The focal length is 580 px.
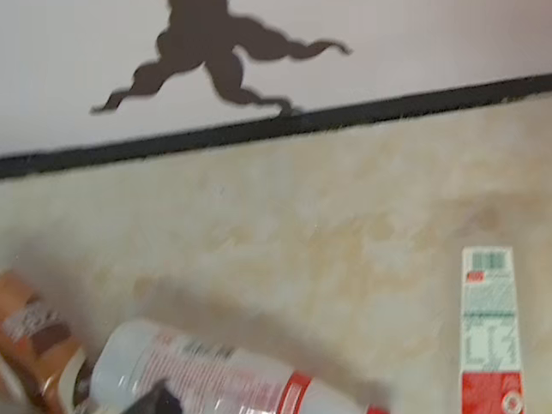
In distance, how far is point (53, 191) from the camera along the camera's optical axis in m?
0.637

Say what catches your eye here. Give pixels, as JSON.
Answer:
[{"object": "slim clear bottle", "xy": [491, 360]}]

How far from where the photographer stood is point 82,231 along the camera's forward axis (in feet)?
1.996

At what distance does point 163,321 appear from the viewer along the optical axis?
21.51 inches

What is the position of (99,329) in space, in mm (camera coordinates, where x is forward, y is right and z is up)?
(560, -129, -84)

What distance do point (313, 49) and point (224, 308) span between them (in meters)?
0.228

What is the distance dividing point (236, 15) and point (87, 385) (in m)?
0.288

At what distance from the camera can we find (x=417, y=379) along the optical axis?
461 millimetres

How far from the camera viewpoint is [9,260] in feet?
2.022

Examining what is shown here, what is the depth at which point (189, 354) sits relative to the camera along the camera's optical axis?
468 millimetres

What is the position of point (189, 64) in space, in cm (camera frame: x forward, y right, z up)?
(58.7, -7.8, 12.9)

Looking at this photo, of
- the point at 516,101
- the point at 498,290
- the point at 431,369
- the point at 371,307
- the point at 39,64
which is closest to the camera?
the point at 498,290

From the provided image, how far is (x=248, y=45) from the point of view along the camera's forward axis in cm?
56.2

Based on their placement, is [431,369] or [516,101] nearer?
[431,369]

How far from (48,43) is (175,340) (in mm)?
269

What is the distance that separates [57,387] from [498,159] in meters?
0.374

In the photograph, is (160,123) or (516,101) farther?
(160,123)

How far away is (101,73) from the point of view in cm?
60.0
